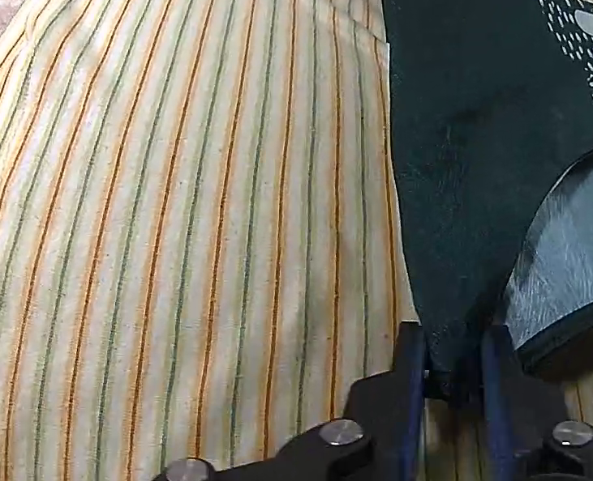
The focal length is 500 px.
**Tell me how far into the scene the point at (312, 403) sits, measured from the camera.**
12.9 cm

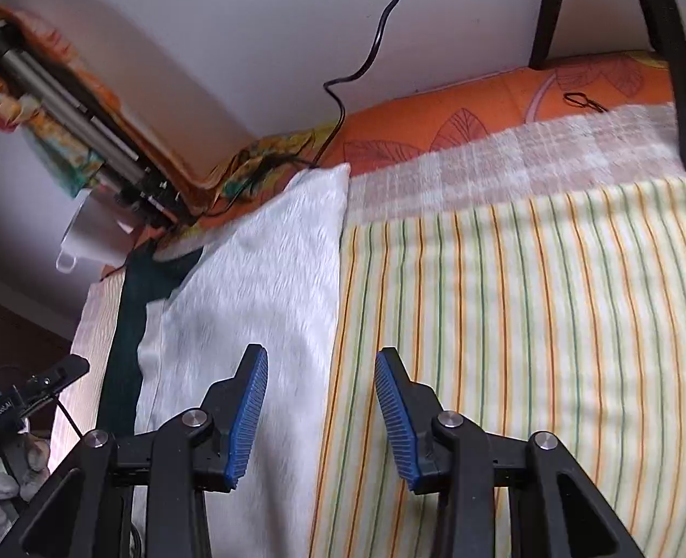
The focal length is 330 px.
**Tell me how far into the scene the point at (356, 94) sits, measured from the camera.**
23.4 cm

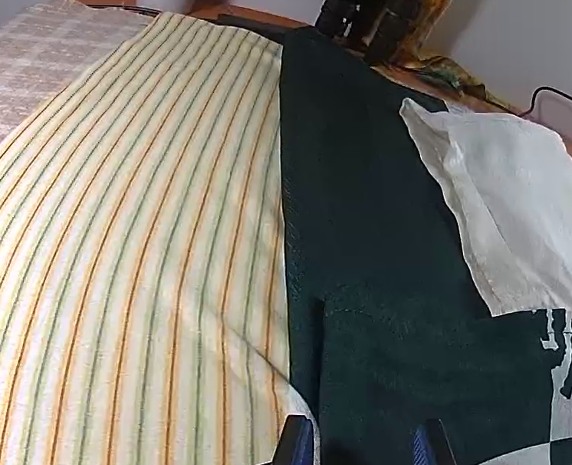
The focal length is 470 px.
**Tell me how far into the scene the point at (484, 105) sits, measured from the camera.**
42.6 cm

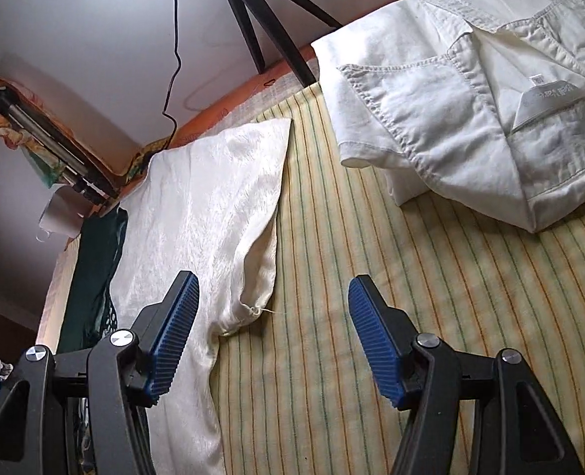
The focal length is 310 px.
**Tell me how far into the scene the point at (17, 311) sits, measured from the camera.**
121.3 cm

